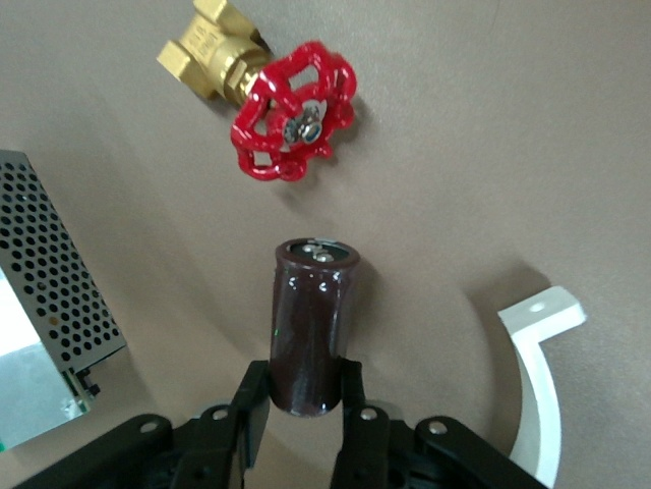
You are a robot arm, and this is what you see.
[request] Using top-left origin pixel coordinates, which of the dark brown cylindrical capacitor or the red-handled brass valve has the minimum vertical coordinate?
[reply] the red-handled brass valve
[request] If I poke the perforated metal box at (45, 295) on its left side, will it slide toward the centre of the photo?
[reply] yes
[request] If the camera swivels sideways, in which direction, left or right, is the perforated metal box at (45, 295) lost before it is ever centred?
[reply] right
